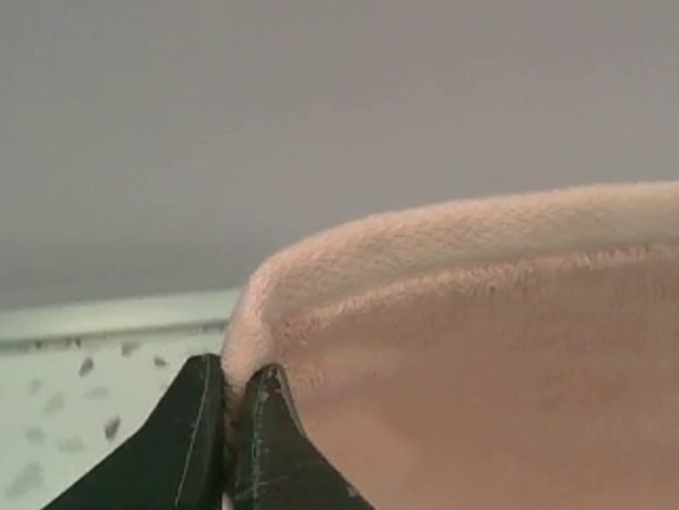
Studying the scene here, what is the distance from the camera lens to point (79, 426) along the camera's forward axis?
1.471 ft

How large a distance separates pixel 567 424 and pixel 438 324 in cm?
4.2

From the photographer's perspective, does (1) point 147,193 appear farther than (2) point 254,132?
Yes

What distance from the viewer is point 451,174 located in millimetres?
434

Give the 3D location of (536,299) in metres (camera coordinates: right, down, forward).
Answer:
(0.039, 0.009, 0.167)

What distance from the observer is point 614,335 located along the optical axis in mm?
174

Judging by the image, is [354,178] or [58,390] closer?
[354,178]

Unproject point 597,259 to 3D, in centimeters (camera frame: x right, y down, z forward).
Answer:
(5.1, 0.1, 16.7)

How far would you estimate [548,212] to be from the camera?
0.163 meters

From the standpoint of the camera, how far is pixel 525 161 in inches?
16.97

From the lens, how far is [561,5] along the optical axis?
33.4 centimetres

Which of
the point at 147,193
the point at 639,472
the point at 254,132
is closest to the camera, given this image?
the point at 639,472

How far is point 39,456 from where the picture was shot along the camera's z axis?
44.0 centimetres

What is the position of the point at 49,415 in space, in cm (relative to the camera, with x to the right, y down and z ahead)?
(-16.2, 9.0, 45.1)

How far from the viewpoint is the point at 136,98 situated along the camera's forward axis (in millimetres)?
350

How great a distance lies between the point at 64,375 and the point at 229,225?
0.130 metres

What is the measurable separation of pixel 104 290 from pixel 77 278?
0.061 ft

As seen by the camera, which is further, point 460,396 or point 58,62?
point 58,62

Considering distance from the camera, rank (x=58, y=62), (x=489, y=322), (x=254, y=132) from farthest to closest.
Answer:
(x=254, y=132), (x=58, y=62), (x=489, y=322)

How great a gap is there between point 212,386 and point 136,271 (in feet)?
1.200

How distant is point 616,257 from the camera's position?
0.167 metres

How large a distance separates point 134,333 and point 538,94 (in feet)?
0.853

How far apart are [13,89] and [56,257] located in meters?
0.140
